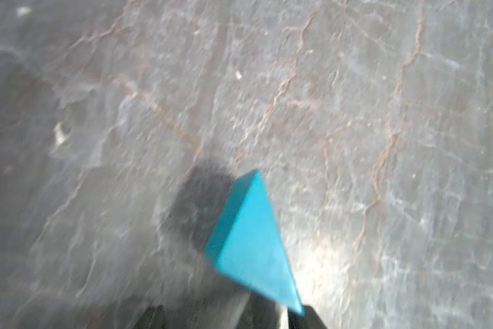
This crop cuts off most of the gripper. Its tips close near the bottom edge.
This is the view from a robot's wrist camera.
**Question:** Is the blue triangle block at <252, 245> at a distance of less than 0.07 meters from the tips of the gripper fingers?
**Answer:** Yep.

